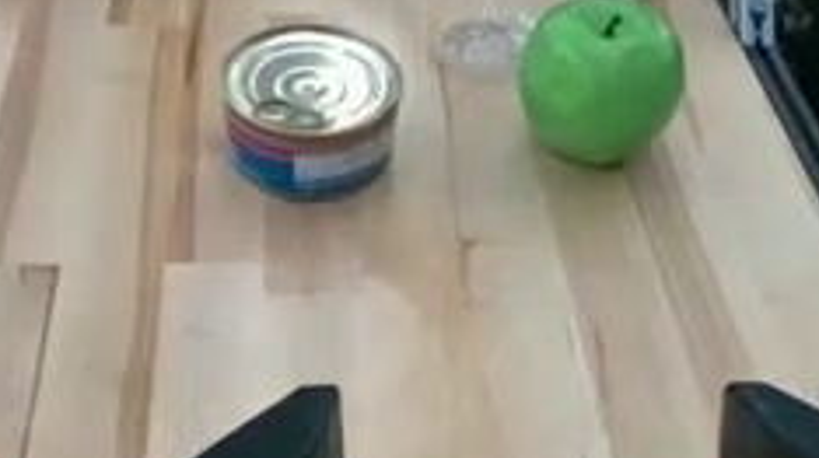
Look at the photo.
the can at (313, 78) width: 7.4cm
